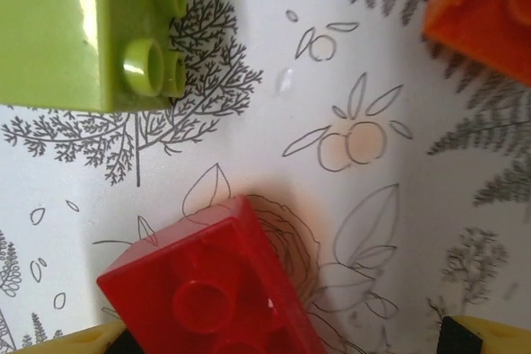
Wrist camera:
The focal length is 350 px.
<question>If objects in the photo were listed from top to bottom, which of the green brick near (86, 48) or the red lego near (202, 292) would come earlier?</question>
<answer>The green brick.</answer>
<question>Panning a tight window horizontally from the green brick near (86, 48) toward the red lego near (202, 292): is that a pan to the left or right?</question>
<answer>Right.</answer>
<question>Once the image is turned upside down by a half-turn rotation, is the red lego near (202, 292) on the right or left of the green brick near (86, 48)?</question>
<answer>Left.</answer>
